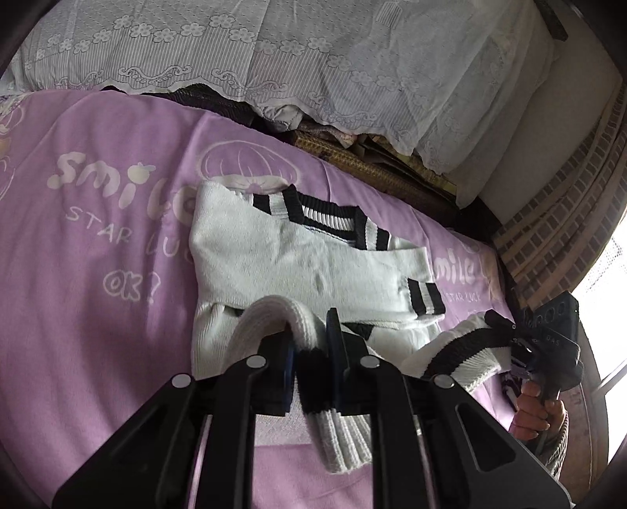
the depth at pixel <298, 128>? Report lengths in metres. A rough figure will do. Number only. Answer: 0.54
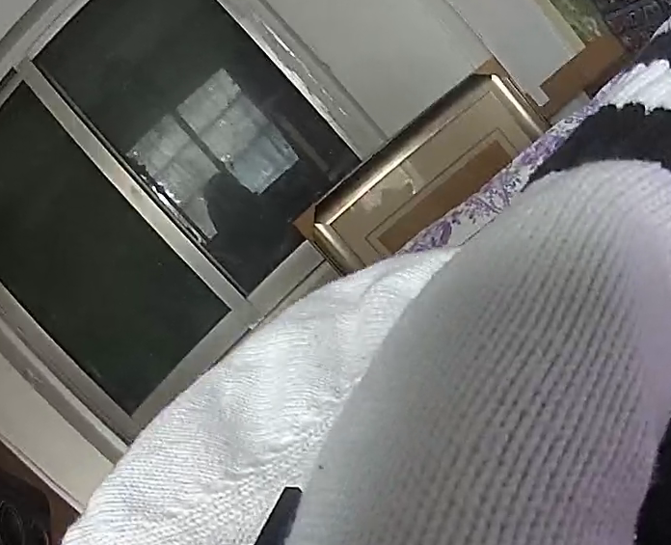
the depth at pixel <480, 444>? Report lengths in metres. A rough figure will do. Number only. Answer: 0.08
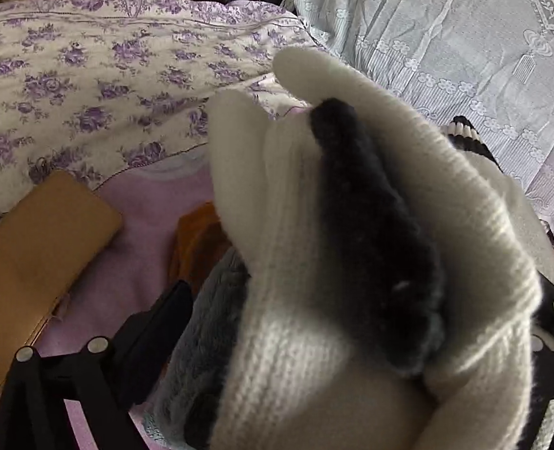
the depth at pixel <538, 177>? Report lengths in metres. A rough figure will do. Number only. Answer: 0.62
